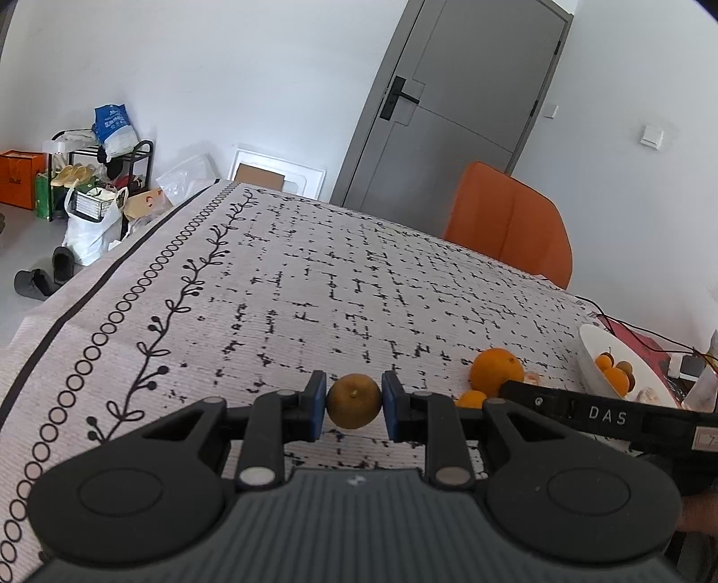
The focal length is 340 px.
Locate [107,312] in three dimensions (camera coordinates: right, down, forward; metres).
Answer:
(-0.151, 0.008, 0.161)

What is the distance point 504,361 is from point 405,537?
20.1cm

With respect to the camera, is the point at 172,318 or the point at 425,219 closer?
the point at 172,318

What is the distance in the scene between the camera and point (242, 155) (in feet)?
4.800

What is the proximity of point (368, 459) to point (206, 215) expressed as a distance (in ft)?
0.921

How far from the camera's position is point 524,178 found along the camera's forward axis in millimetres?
1510

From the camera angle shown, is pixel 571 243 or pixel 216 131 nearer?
pixel 571 243

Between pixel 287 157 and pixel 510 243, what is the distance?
1.165 meters

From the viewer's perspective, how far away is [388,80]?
1.333 meters

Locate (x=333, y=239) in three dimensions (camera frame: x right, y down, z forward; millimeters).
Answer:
(-26, -68, 369)

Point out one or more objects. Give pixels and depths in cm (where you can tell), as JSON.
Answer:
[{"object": "plate", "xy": [592, 358]}, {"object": "patterned tablecloth", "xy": [313, 292], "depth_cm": 26.3}, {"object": "small brownish-green citrus", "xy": [354, 400], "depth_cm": 12.3}, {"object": "small orange", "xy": [471, 398], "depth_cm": 19.7}]

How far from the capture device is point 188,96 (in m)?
1.276

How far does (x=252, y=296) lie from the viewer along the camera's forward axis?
9.04 inches

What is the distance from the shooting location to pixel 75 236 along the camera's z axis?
1.089m

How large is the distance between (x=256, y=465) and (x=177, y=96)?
1.822m

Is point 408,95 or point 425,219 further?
point 425,219

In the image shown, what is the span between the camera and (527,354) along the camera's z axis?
30.6cm

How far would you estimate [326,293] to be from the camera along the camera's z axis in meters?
0.267
